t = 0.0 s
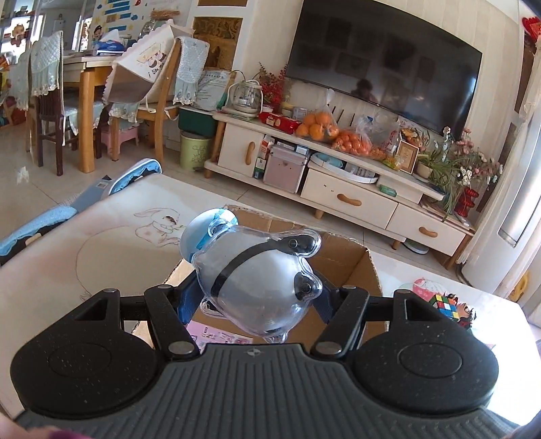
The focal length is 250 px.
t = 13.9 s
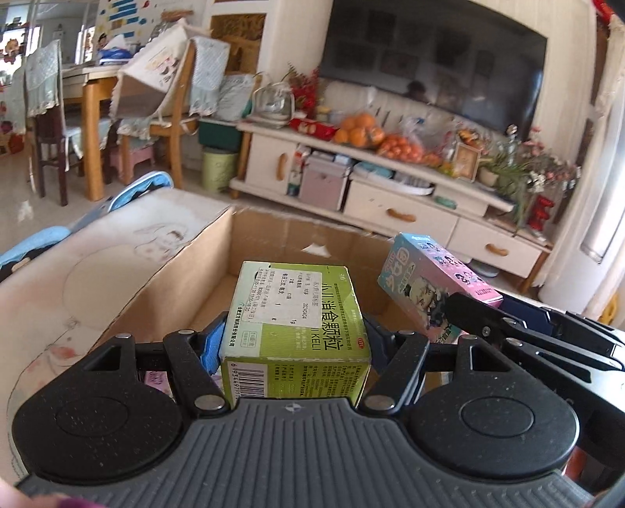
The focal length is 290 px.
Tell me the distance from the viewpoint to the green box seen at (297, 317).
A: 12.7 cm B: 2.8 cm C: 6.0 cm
A: 12.7 cm

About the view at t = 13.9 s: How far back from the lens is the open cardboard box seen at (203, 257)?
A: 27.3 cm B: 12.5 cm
A: 27.3 cm

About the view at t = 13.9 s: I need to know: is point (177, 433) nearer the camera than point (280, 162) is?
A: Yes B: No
A: Yes

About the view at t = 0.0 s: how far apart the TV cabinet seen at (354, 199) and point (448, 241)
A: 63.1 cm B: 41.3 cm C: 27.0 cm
A: 63.1 cm

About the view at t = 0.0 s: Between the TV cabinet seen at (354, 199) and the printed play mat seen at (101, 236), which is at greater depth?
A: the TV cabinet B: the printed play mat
A: the TV cabinet

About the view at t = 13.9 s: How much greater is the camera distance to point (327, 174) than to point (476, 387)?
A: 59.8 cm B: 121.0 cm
B: 121.0 cm

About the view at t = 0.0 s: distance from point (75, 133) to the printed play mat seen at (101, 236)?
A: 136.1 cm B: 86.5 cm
A: 136.1 cm

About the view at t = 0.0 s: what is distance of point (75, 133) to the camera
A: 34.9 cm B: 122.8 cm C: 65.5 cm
B: 122.8 cm

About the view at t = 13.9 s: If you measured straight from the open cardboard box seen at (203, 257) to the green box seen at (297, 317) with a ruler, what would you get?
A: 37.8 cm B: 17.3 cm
B: 17.3 cm

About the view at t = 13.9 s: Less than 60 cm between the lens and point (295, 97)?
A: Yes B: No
B: No

